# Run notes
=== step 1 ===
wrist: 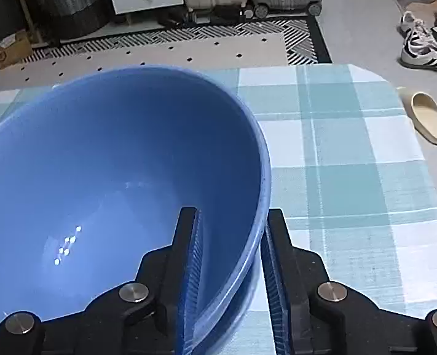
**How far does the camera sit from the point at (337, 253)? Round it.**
33 cm

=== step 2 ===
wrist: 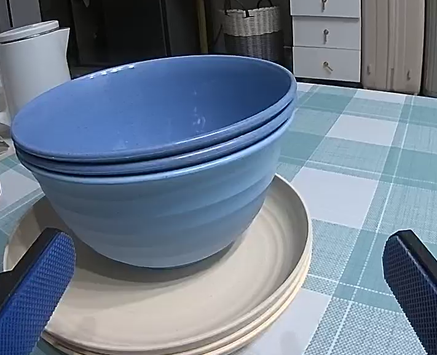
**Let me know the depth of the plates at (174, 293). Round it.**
25 cm

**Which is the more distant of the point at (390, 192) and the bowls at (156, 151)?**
The point at (390, 192)

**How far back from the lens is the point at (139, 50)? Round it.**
245 cm

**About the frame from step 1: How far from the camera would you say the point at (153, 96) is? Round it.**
19 cm

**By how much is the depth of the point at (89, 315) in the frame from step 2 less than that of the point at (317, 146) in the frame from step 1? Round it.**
20 cm

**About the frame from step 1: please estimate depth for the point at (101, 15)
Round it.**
197 cm

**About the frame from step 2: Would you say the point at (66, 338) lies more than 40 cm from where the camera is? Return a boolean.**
False

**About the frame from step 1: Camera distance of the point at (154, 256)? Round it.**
10 cm

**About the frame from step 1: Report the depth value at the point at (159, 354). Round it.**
7 cm

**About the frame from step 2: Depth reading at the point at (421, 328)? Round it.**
8 cm

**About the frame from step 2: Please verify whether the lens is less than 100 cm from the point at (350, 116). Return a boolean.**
True

